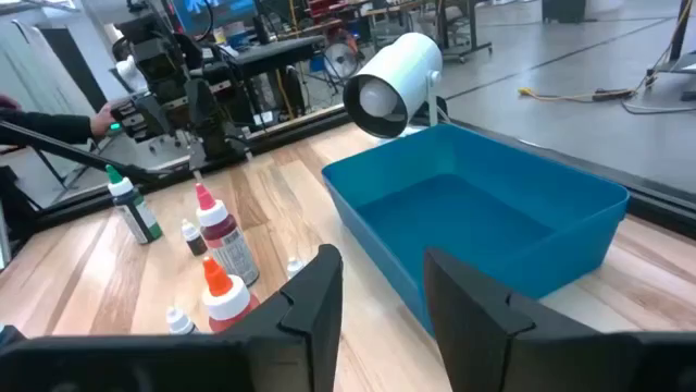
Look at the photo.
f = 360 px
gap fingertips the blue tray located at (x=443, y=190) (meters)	0.371
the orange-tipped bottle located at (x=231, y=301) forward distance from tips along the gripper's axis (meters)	0.091
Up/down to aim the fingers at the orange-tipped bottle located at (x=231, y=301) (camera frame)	down
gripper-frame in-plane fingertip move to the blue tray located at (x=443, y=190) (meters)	0.111 to the right, 0.097 down
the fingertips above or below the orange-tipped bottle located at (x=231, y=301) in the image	above
